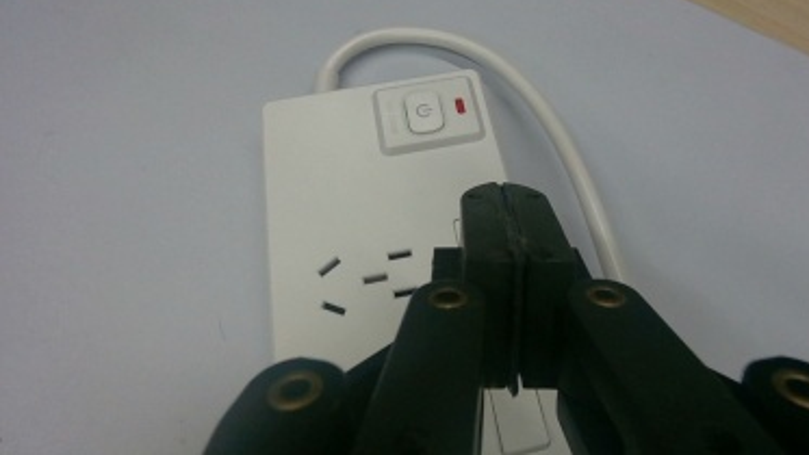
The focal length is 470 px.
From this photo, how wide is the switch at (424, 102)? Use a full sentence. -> A gripper closing on the switch at (424, 102) needs an opening of about 0.013 meters.
